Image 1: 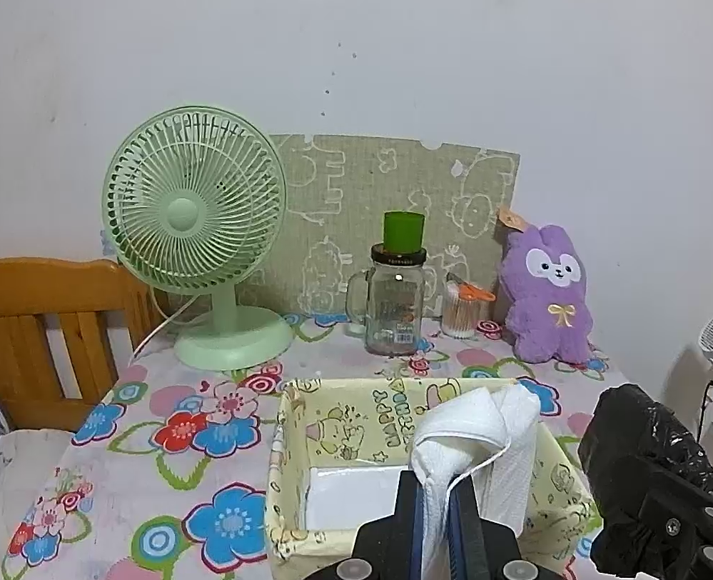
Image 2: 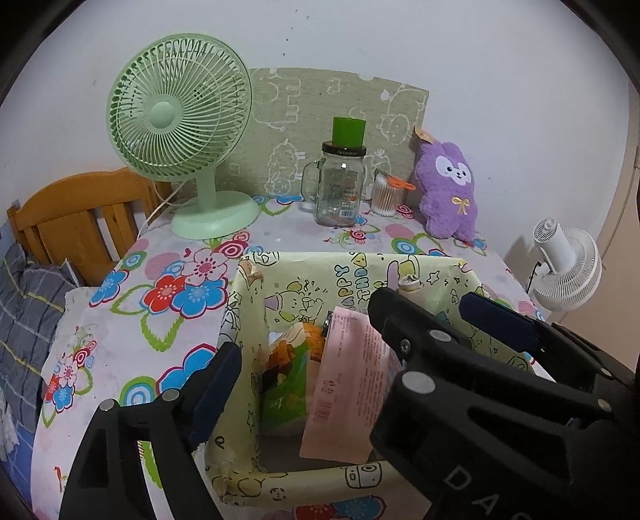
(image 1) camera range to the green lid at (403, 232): 21.3 inches
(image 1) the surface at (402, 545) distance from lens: 3.0 inches
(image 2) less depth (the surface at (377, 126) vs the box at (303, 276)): the box at (303, 276)
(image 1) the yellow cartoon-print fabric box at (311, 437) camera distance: 13.7 inches
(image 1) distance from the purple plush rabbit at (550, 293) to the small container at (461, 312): 5.2 inches
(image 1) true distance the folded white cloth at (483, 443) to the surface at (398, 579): 2.0 inches
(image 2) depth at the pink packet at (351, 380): 5.0 inches
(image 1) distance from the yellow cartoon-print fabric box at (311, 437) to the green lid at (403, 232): 11.4 inches
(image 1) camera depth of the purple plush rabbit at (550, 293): 22.6 inches
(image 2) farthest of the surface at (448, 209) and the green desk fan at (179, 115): the surface at (448, 209)
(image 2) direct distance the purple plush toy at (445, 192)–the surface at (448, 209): 1.4 inches
